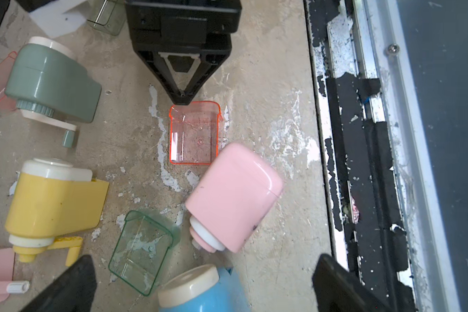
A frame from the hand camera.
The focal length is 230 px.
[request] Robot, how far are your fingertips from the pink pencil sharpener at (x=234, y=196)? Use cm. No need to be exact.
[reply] 8 cm
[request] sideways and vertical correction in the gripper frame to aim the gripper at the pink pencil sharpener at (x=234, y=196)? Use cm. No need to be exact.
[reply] right by 2 cm / down by 3 cm
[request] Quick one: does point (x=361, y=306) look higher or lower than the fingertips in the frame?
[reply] lower
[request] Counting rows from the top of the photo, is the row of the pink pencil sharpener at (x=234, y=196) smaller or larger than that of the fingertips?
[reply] smaller
